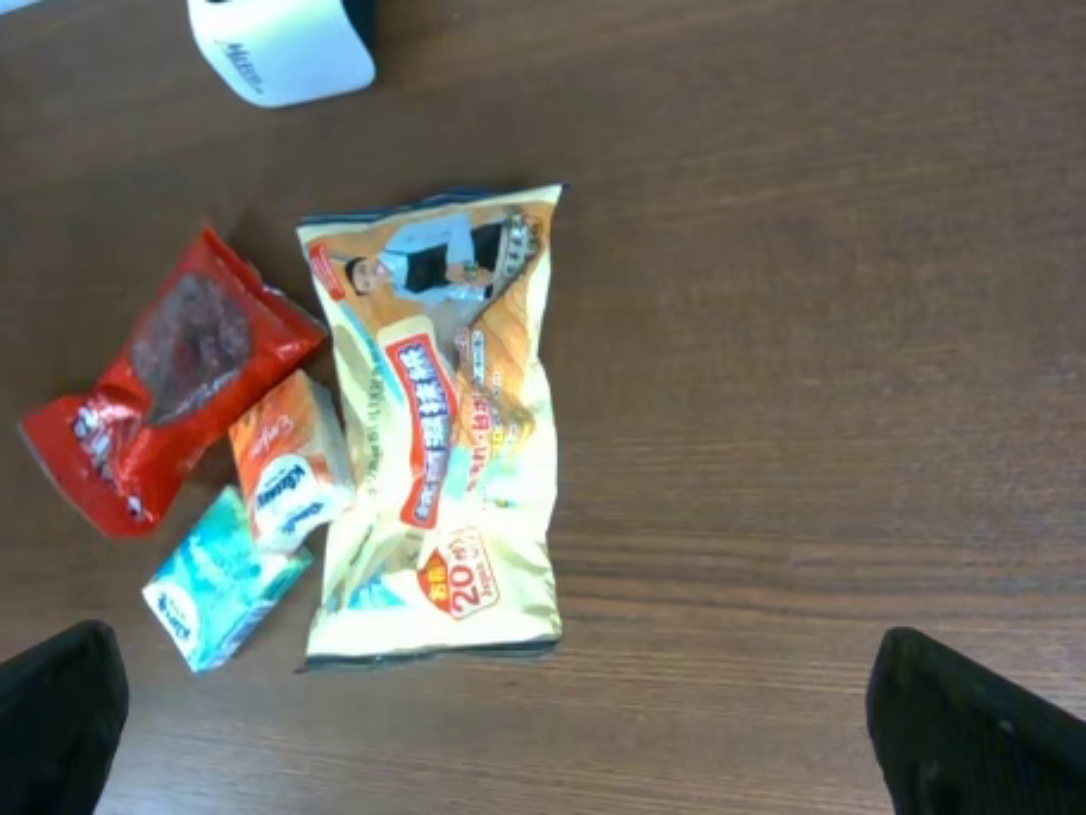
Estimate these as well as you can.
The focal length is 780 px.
<question>When the red snack bag at x=222, y=339 is moved to the white scanner at x=279, y=8, is the motion up or down in the image?</question>
<answer>up</answer>
<question>Is it left or right that the small orange snack packet at x=286, y=434 needs to move in order to be horizontally centred in the image?</question>
<answer>right</answer>
<question>Is the small orange snack packet at x=286, y=434 thinner than 6.6 centimetres across?</question>
<answer>yes</answer>
<question>To reach the small orange snack packet at x=286, y=434 in this image, which way should the white scanner at x=279, y=8 go vertically?</question>
<answer>down</answer>
